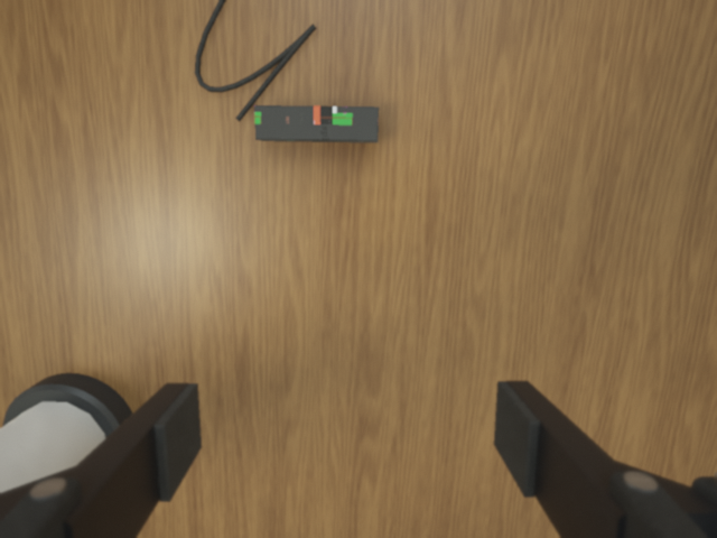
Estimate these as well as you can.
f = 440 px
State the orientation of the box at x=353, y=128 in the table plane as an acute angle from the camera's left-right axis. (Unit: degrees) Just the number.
1
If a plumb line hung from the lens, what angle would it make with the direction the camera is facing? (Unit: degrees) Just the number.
14
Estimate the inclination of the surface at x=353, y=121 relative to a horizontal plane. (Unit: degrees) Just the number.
0
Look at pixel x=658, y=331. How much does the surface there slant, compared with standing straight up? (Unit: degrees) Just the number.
90
